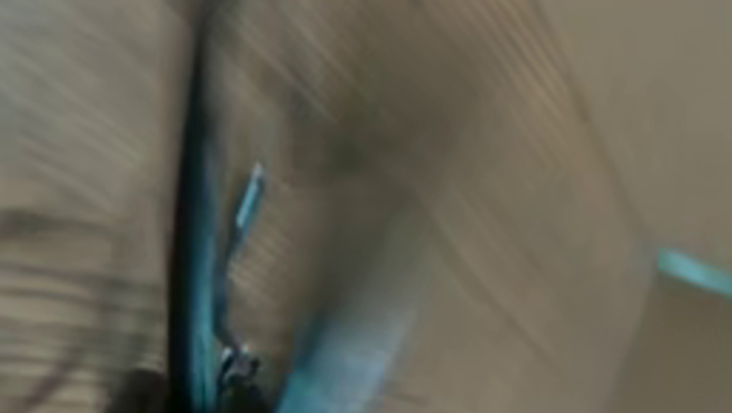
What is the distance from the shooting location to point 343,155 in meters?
0.471

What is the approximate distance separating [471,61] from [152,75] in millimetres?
270

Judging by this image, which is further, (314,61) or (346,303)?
(346,303)

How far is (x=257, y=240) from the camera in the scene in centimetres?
43.0

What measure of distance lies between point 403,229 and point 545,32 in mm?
187

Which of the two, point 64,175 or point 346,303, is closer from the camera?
point 64,175

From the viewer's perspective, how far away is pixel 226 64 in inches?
14.64

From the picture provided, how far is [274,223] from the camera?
437 mm

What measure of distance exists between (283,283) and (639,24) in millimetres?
295

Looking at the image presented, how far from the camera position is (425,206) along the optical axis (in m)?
0.571

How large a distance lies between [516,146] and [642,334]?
1.756 ft

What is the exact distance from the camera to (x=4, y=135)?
0.287 meters

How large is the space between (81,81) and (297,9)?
4.84 inches

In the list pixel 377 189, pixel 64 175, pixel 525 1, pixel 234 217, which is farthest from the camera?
pixel 525 1

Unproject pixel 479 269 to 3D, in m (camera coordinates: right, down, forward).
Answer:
(0.075, 0.041, 0.671)

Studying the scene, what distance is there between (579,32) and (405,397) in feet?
0.877

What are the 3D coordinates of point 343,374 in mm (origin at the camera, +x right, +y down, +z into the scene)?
(-15, 94, 547)

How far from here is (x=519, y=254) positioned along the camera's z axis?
0.736 metres

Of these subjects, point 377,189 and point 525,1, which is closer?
point 377,189

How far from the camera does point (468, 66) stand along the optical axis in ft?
1.844

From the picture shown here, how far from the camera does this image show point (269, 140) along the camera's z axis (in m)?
0.414

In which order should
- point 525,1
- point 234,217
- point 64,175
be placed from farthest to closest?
point 525,1 > point 234,217 > point 64,175

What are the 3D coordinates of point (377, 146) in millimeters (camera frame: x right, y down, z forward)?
(5, -32, 498)
